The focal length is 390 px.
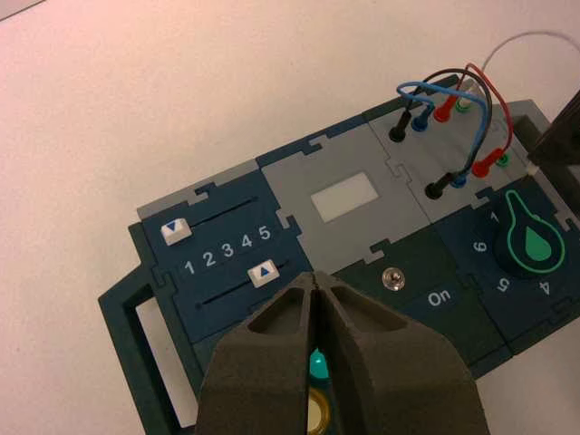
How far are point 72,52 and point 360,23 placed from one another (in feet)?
1.107

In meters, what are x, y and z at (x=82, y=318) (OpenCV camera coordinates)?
(-0.188, 0.092, 0.352)

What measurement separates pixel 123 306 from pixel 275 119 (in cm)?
25.0

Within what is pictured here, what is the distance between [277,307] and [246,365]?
0.029 meters

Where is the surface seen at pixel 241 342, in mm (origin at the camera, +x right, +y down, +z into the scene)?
(-10, 27, 84)

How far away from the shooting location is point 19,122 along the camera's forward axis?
41.2 cm

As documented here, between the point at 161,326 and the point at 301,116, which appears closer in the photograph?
the point at 161,326

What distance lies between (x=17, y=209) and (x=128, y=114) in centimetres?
14.5

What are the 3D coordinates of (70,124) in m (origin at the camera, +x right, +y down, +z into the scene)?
(-0.233, -0.099, 0.414)

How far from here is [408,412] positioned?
69mm

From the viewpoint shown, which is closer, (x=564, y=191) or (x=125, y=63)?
(x=564, y=191)

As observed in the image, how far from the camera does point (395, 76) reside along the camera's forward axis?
453 mm

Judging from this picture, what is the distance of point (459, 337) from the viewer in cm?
27.9

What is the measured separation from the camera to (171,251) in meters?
0.288

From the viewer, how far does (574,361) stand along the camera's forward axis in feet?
1.187

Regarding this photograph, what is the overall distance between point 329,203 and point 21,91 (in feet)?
1.205

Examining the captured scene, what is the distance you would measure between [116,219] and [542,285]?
374 millimetres

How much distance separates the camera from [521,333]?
0.281 metres

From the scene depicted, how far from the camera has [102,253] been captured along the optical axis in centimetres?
37.2

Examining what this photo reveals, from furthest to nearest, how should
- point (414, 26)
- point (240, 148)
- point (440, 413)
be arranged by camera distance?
point (414, 26), point (240, 148), point (440, 413)

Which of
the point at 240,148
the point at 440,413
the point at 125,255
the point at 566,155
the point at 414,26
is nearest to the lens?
the point at 440,413

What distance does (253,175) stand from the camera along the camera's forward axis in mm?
311
